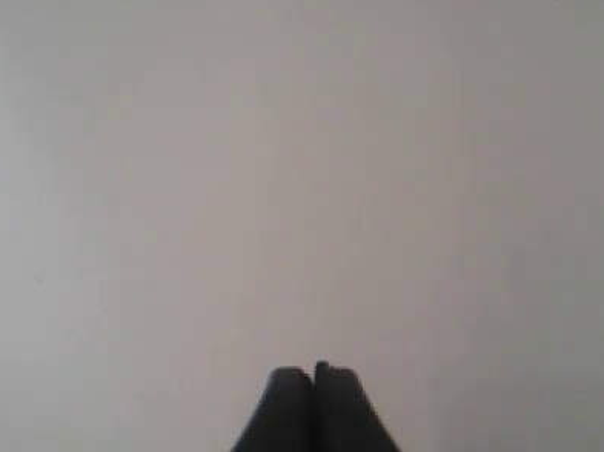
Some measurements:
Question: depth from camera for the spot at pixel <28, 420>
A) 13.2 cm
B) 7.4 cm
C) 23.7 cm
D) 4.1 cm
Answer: C

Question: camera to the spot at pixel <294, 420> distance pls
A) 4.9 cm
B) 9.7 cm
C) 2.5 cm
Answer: B

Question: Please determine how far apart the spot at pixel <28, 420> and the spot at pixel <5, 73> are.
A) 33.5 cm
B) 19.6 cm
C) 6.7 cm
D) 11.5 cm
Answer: B

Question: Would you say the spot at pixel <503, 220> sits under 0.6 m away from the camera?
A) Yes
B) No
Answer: A

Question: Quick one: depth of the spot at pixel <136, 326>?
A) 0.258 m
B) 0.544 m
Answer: A

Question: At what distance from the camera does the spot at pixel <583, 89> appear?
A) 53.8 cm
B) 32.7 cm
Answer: B

